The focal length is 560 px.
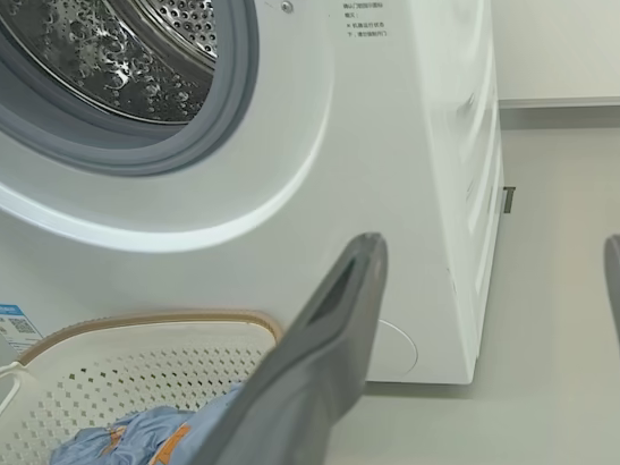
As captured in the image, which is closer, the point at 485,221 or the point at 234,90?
the point at 234,90

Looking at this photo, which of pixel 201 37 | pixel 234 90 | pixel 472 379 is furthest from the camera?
pixel 201 37

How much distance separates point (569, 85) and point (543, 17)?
0.139m

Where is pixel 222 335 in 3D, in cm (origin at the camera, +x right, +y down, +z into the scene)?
(-9.0, 10.9, 64.4)

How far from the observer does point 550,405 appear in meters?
0.574

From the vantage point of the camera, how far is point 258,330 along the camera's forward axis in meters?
0.618

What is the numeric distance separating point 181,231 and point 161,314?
0.109 meters

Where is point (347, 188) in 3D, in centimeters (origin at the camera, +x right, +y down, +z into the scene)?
(3.2, -3.9, 49.3)

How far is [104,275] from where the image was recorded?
2.170ft

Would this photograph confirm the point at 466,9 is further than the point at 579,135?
No

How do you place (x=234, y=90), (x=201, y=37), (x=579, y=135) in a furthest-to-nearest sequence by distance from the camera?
(x=579, y=135) → (x=201, y=37) → (x=234, y=90)

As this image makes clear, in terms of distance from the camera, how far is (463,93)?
55.2 cm

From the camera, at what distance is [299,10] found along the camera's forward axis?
437 mm

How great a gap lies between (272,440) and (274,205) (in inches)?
18.35

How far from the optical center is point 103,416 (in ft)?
2.360

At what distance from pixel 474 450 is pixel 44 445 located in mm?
449

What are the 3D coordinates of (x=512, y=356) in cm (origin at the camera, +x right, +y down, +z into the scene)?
(24.2, 15.2, 64.6)

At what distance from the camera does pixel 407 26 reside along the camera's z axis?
396 millimetres

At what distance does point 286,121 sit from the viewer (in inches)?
19.58

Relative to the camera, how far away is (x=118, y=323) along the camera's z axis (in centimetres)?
67.3

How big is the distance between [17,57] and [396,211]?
421mm

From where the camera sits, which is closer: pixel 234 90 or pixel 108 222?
pixel 234 90

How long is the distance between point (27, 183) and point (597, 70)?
90.0 cm
